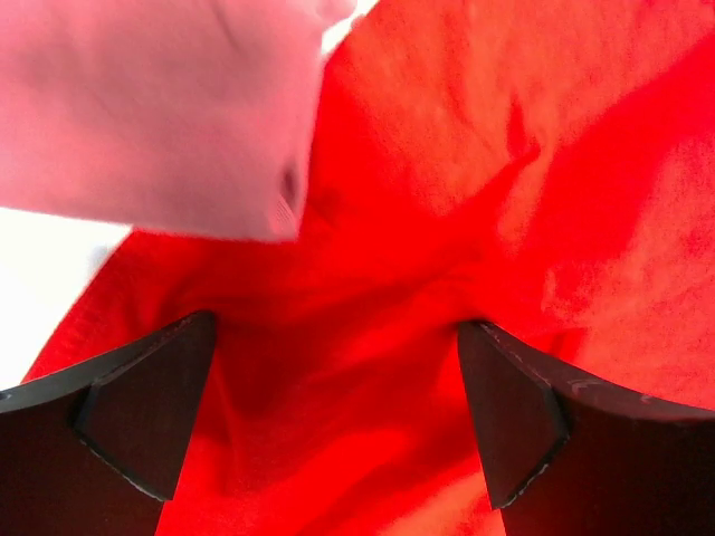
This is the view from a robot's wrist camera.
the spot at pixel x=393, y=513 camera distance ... 17 centimeters
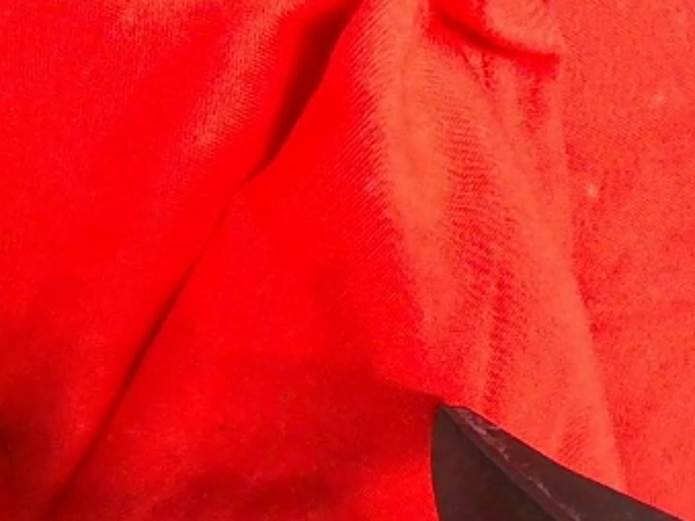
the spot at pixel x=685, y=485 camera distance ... 22 centimeters
